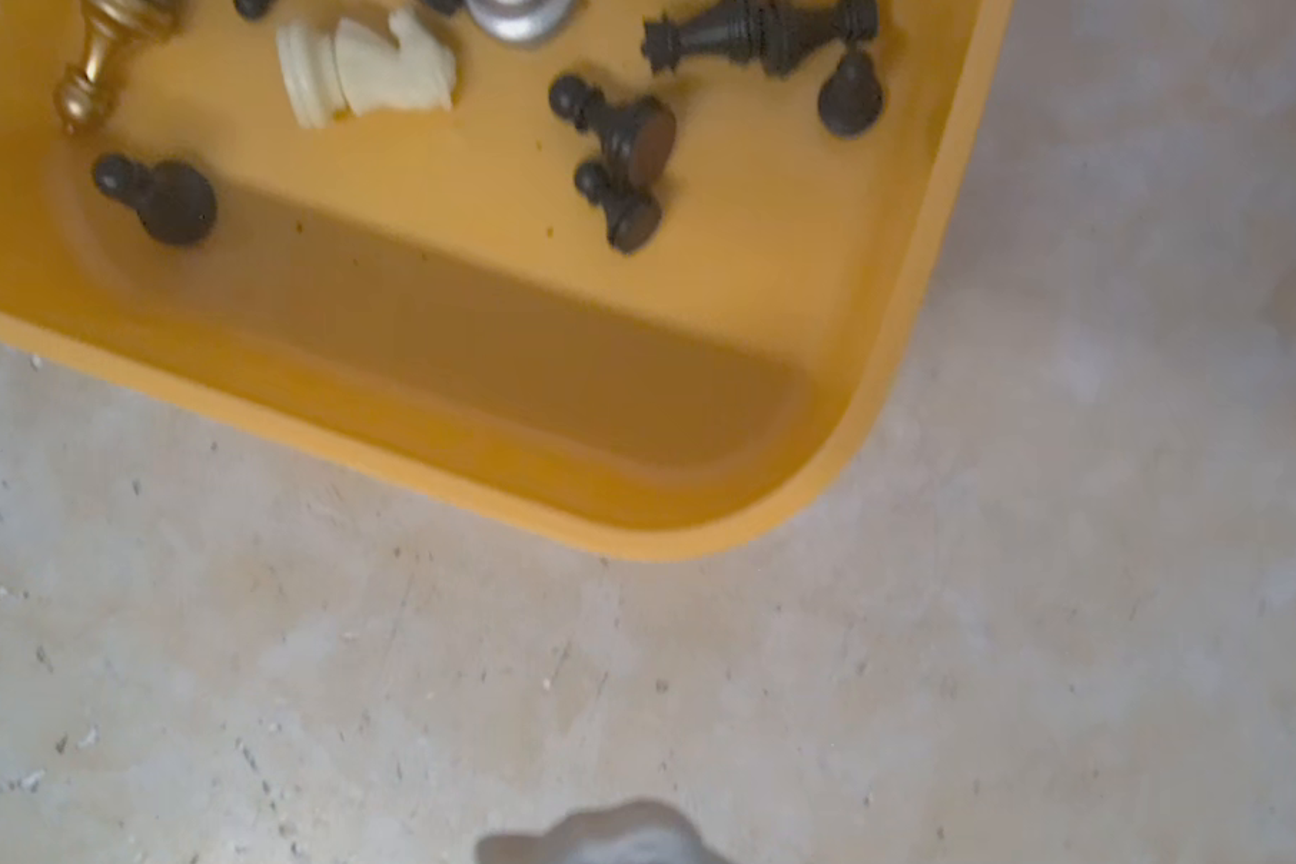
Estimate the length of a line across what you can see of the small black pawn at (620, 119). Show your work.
True size ≈ 3.2 cm
Edge pixels: (572, 73), (666, 162)
Apparent size = √((666 - 572)² + (162 - 73)²) = 129 px
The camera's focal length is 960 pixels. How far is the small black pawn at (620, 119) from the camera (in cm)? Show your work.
Distance = focal length · true size / apparent size = 960 · 3.2 / 129 = 23.8 cm
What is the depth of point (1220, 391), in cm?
23.9
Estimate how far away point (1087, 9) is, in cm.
24.0
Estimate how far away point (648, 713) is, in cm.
26.0
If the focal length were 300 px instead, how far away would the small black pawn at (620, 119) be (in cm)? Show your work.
Distance = focal length · true size / apparent size = 300 · 3.2 / 129 = 7.4 cm
